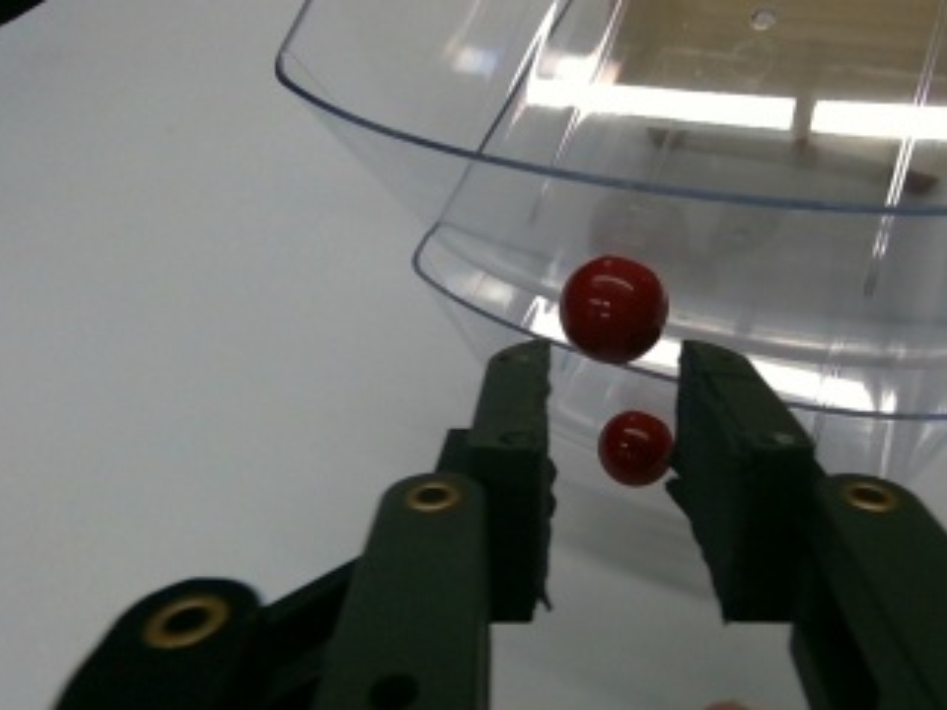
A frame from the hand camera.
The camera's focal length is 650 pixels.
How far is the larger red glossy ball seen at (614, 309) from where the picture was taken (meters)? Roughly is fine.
0.11 meters.

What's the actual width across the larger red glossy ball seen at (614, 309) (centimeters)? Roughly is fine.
2 centimeters.

